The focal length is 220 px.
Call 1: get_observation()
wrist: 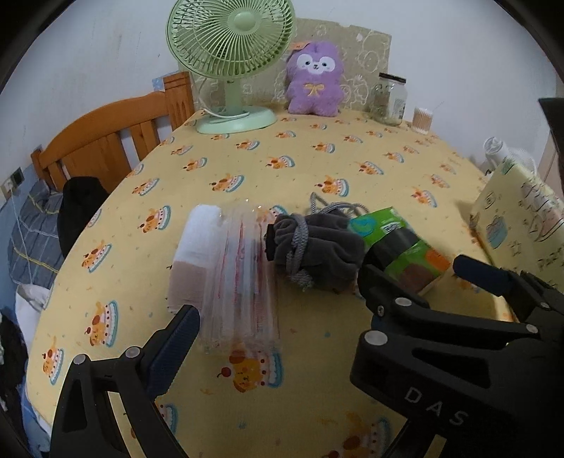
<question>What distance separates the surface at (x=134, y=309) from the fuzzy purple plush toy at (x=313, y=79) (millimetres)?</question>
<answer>527 mm.</answer>
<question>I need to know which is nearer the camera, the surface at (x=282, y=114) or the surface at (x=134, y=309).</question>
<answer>The surface at (x=134, y=309).</answer>
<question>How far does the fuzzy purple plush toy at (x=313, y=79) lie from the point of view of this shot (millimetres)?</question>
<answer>384 mm.</answer>
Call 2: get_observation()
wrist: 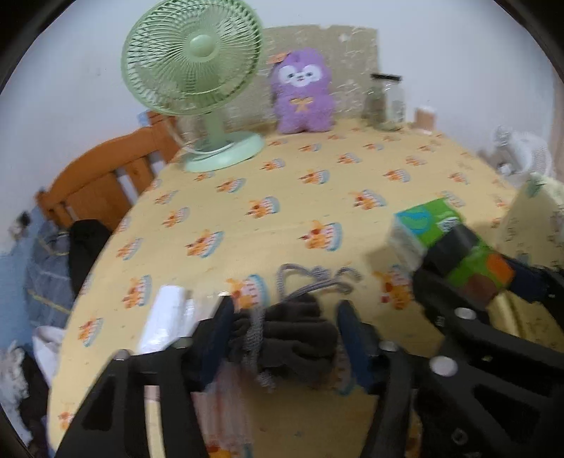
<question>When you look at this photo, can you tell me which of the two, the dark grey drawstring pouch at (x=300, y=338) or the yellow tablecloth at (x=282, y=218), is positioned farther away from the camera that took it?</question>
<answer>The yellow tablecloth.</answer>
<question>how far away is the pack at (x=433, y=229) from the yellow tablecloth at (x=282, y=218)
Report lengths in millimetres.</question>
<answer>152 mm.</answer>
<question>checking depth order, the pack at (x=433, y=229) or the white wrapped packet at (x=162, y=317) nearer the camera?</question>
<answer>The pack.</answer>
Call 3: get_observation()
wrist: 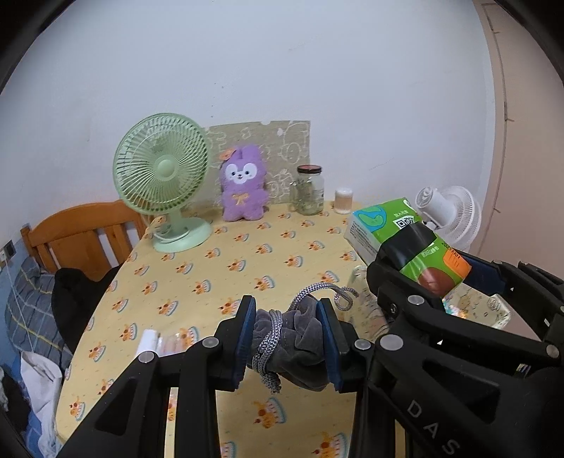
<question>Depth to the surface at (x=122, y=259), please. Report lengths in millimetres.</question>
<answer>699 mm.</answer>
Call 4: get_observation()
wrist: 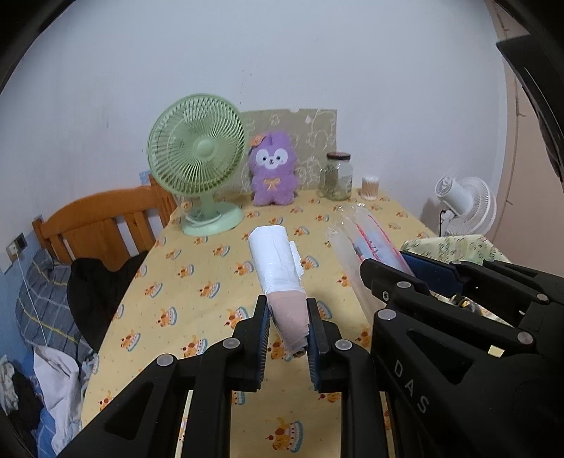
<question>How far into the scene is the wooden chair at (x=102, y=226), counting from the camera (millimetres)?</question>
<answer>645 mm.</answer>
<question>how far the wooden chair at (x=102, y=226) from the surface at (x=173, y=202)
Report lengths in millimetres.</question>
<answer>361 mm.</answer>
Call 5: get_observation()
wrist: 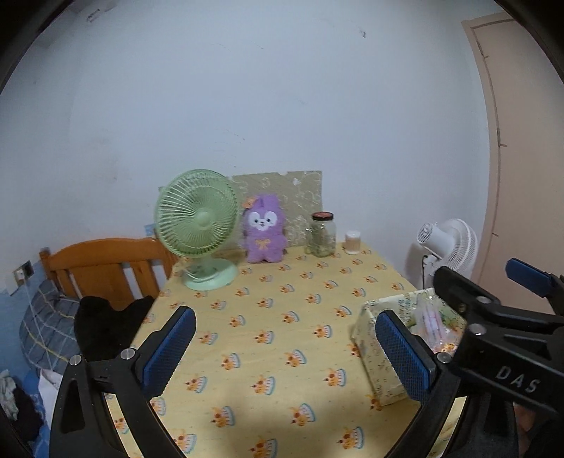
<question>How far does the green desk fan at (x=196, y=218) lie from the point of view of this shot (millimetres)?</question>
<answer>456 mm.</answer>
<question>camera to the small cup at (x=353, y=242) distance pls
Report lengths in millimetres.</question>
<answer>719 mm.</answer>
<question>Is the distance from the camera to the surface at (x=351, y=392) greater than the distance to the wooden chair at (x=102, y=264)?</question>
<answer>No.</answer>
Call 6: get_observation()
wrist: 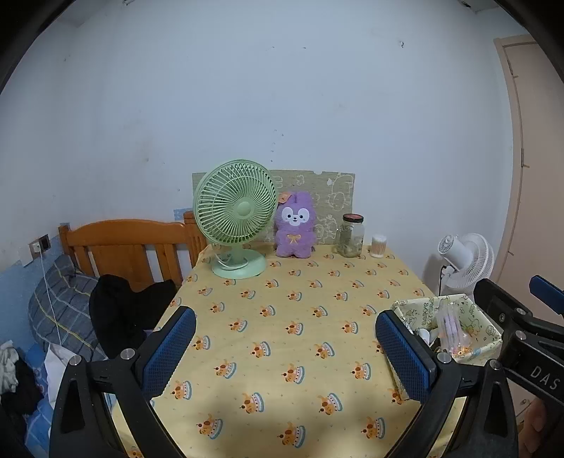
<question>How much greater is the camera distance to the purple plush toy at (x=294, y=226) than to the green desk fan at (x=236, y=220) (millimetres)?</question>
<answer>204 mm.</answer>
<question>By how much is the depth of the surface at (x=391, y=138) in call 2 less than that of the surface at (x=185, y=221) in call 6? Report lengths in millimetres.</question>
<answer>380 mm.</answer>
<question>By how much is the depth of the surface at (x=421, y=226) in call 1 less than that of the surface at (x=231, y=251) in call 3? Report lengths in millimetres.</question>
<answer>297 mm.</answer>
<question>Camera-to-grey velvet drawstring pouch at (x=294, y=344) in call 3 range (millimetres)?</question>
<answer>101 mm.</answer>
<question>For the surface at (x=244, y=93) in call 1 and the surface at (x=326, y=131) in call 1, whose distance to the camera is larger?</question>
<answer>The surface at (x=244, y=93) in call 1.</answer>
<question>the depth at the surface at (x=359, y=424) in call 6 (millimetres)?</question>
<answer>218 mm.</answer>
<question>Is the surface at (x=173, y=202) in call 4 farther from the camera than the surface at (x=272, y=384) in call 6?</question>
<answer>Yes.</answer>
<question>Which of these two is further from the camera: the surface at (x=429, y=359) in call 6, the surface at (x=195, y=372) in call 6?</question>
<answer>The surface at (x=195, y=372) in call 6.</answer>
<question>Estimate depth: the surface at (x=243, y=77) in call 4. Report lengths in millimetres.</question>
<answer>497 mm.</answer>
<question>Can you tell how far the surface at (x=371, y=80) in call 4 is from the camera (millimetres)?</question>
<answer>521 mm.</answer>
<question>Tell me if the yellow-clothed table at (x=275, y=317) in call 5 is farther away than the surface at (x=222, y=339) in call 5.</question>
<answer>Yes.</answer>
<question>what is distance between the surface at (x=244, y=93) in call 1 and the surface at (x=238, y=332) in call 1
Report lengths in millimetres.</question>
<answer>615 mm.</answer>
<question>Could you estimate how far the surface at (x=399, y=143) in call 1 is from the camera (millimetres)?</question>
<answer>349 mm.</answer>
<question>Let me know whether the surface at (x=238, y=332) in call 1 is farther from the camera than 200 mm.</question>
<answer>No.</answer>
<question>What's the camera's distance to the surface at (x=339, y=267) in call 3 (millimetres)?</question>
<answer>419 mm.</answer>
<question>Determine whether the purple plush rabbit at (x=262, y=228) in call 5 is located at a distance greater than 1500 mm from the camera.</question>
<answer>No.</answer>
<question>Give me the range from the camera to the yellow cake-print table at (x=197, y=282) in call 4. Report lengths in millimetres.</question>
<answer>363 mm.</answer>
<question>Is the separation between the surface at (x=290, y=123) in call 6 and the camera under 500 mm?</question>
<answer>No.</answer>
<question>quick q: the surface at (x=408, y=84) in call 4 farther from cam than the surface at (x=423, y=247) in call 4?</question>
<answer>Yes.</answer>
